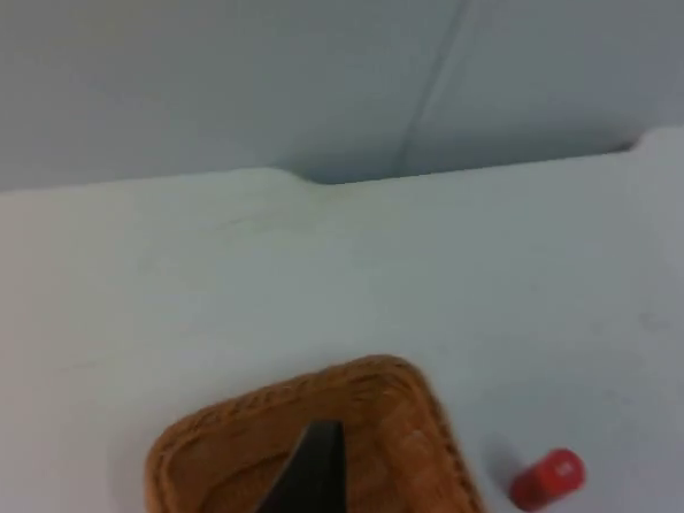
- How far is pixel [297, 335] from me, looking through this camera?
- Estimated at 57.2 centimeters.
- I'm trying to figure out if pixel [184, 119] or pixel [556, 454] is closer to the camera. Which?
- Pixel [556, 454] is closest.
- For my depth test, please say which of pixel [682, 38] and pixel [562, 451] is the farther object.
- Pixel [682, 38], I'd say.
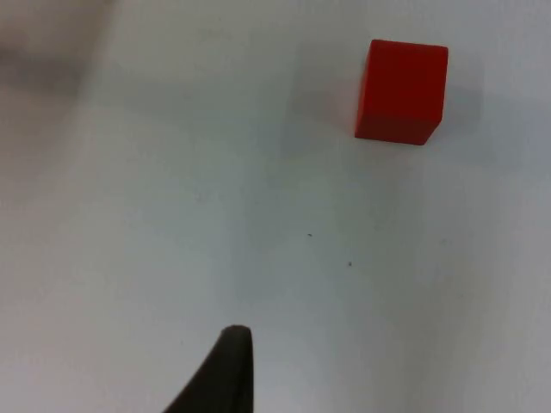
- How far is pixel [114, 34] from me, looking through this camera?
- Estimated at 40.6 centimeters.
- For my depth test, please say which of pixel [87, 40] and pixel [368, 314] is the farther object.
- Pixel [87, 40], I'd say.
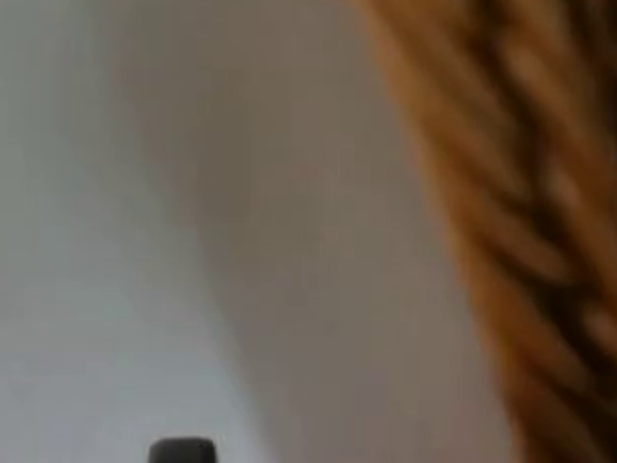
- How far is pixel [426, 186] from me, looking through this camera?
- Estimated at 18.0 centimeters.
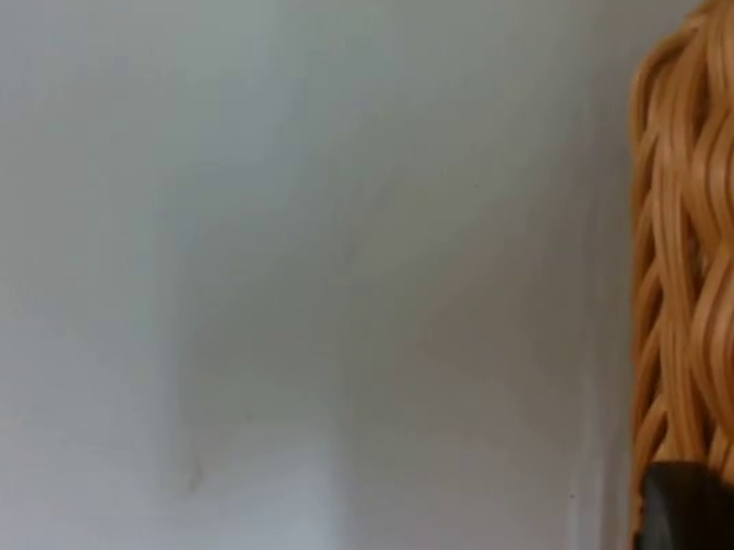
- How far is pixel [511, 416] from me, looking through this camera?
- Estimated at 15.9 centimeters.
